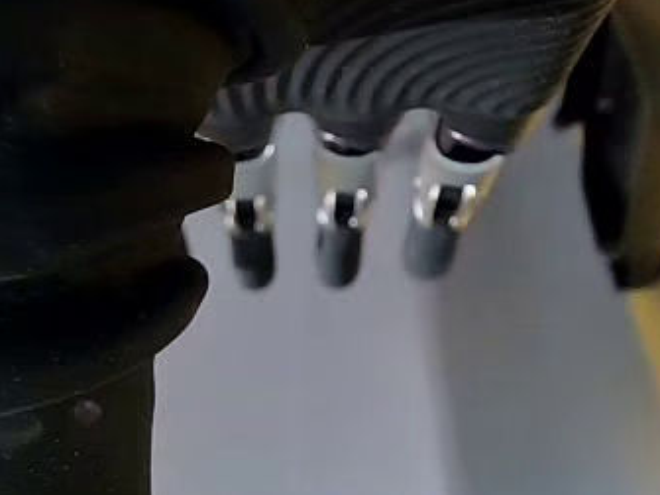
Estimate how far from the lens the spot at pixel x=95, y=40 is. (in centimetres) Around 5.0 centimetres
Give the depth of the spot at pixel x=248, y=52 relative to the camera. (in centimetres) Around 6.6 centimetres
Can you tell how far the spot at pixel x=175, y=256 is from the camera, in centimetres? Around 7.4 centimetres
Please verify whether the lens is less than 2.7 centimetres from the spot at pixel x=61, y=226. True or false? False
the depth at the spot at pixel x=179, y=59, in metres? Around 0.058 metres
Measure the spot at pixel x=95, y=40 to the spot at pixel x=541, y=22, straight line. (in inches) Around 2.4 inches
